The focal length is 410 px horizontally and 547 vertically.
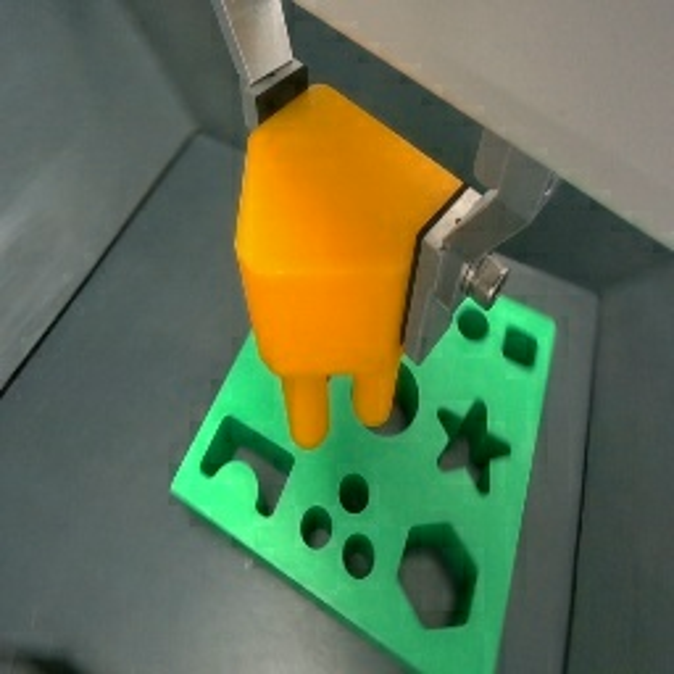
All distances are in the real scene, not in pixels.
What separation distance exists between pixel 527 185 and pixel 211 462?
28.2cm

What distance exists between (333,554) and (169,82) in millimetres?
464

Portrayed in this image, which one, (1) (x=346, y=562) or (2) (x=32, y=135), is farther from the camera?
(2) (x=32, y=135)

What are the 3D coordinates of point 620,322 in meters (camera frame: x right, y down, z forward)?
(0.271, -0.010, 0.380)

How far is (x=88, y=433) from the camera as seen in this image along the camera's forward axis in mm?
363

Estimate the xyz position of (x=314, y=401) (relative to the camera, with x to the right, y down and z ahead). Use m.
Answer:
(-0.006, 0.019, 0.159)

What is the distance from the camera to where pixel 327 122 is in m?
0.134

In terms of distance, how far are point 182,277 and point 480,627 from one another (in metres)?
0.356

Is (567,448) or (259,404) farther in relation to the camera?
(567,448)

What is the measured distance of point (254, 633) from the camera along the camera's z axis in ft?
0.977

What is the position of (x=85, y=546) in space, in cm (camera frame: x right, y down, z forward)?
(-19.4, 12.5, 32.4)

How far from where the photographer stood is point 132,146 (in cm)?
47.7

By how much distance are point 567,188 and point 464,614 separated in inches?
11.51

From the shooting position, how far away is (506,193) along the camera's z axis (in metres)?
0.089

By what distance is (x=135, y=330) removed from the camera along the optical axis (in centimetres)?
40.6

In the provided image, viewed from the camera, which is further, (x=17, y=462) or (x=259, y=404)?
(x=17, y=462)

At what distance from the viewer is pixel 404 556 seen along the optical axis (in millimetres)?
317

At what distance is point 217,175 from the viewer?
496mm

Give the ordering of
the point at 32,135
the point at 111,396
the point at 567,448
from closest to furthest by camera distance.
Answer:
the point at 567,448 < the point at 111,396 < the point at 32,135

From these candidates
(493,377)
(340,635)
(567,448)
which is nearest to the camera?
(340,635)

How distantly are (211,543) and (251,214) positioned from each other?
0.264 meters

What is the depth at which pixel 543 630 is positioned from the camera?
29.6 centimetres

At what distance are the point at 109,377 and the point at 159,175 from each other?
0.682 ft
